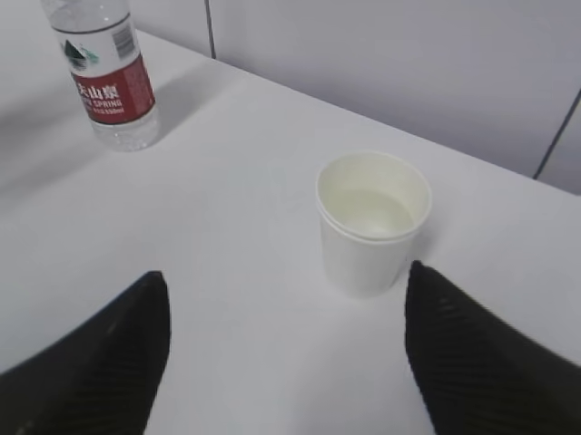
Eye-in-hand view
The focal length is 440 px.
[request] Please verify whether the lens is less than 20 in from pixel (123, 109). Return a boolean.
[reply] True
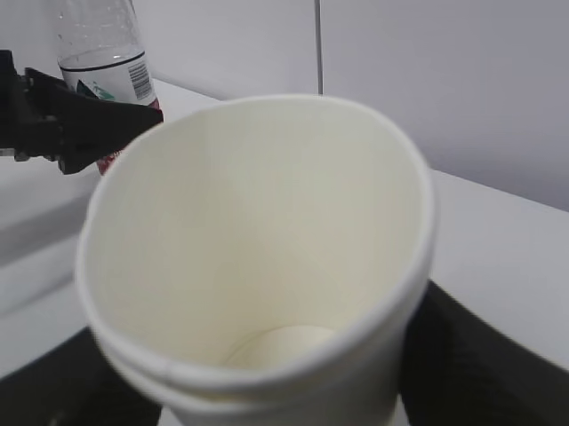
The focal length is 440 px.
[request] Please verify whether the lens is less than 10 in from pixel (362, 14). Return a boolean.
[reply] False
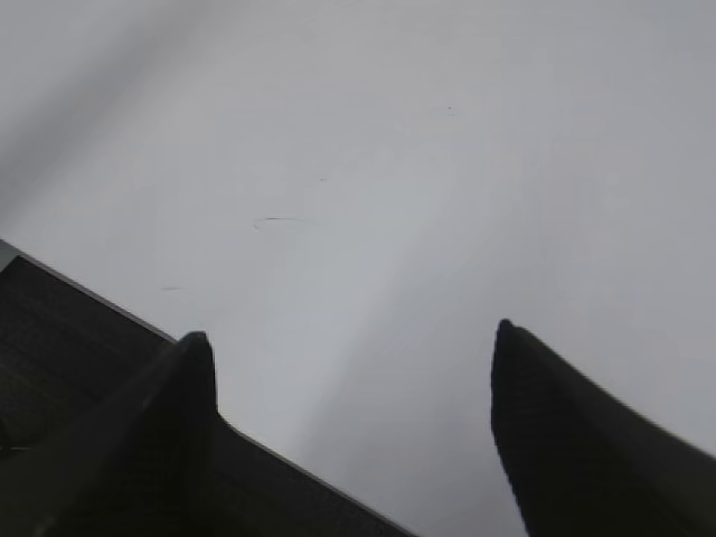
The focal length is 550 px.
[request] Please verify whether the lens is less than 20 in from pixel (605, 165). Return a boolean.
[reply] True
